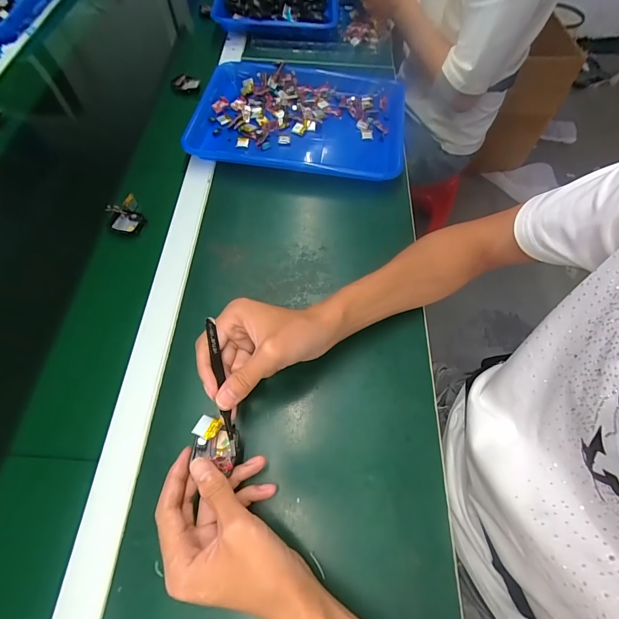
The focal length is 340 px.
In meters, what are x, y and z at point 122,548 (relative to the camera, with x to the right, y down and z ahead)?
(-0.164, 0.210, 0.304)

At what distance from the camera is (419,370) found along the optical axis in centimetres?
38.6

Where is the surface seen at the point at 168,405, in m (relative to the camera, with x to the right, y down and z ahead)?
(-0.152, 0.103, 0.372)

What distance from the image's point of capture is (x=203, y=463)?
0.914 feet

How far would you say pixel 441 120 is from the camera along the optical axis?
817mm

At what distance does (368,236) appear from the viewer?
47.8cm

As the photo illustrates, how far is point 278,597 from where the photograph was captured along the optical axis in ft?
0.772

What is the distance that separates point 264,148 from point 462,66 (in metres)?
0.420

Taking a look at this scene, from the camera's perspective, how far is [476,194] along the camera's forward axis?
153.1 centimetres

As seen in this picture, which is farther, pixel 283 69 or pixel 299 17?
pixel 299 17

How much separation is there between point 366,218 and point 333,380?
0.794 feet

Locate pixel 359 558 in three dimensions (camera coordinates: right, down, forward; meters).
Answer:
(0.043, 0.217, 0.301)

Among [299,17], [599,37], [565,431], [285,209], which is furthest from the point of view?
[599,37]

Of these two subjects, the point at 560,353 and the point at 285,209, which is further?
the point at 285,209

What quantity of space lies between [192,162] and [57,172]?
0.969 metres

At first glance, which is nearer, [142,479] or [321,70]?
[142,479]

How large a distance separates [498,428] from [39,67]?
8.665 feet

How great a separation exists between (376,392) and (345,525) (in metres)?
0.129

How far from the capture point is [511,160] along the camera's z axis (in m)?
1.490

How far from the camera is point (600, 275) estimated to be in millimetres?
287

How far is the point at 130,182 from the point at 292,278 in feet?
1.775

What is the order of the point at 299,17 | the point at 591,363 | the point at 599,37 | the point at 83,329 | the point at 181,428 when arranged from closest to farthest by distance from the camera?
the point at 591,363, the point at 181,428, the point at 299,17, the point at 83,329, the point at 599,37

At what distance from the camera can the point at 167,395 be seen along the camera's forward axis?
0.377 m
